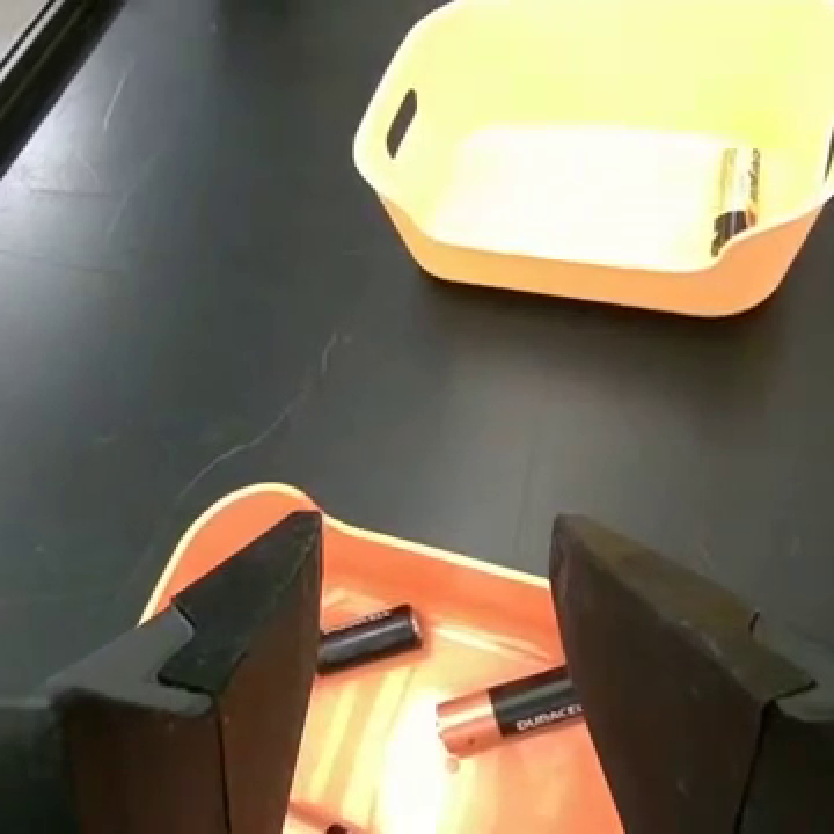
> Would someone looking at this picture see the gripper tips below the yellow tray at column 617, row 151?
yes
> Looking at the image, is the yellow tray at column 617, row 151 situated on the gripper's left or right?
right
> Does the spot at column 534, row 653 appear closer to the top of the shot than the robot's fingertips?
no
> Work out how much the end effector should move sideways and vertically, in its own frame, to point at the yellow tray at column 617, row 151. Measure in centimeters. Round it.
right 9, up 6
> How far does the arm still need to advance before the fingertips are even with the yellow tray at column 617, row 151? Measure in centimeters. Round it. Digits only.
21
